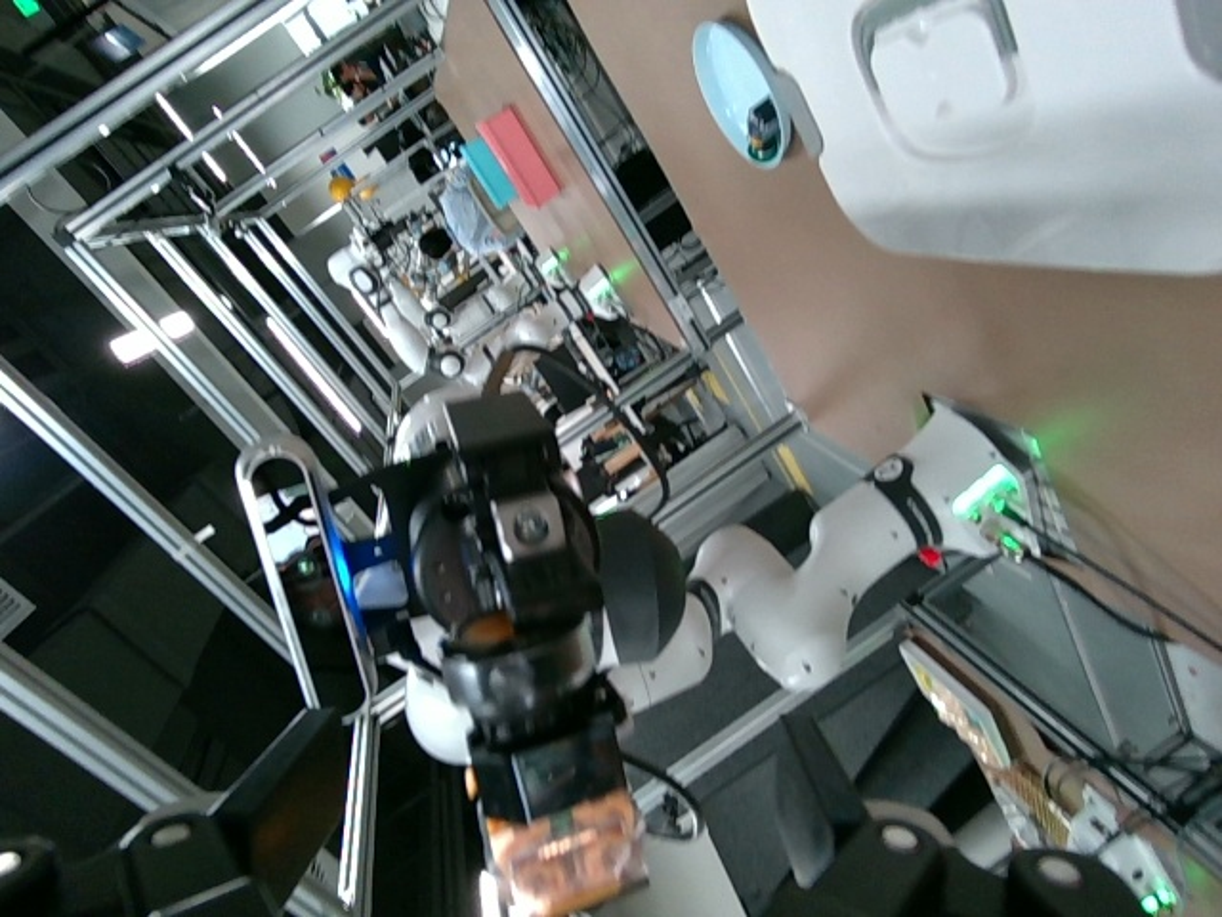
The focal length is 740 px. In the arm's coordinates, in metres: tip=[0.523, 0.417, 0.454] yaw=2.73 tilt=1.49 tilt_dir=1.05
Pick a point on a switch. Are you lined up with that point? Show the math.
Switch: at (558, 828)
Where the gripper would land if it went straight down: (567, 730)
Gap right in the image ≈ 0.015 m
Gap up in the image ≈ 0.002 m
Image right, in the arm's axes = (cos(yaw), sin(yaw)) = (cos(2.73), sin(2.73)) = (-0.916, 0.400)
Image up, in the arm's axes = (-sin(yaw), cos(yaw)) = (-0.400, -0.916)
Move = gap right · image right + gap up · image up = 0.015 · (-0.916, 0.400) + 0.002 · (-0.400, -0.916) = (-0.015, 0.004) m
Goal = tip + move = (0.523, 0.417) + (-0.015, 0.004) = (0.508, 0.421) m
Distance to move = √((-0.015)² + 0.004²) = 0.016 m
Lined up (within 0.02 m)? 0.016 < 0.02, so yes
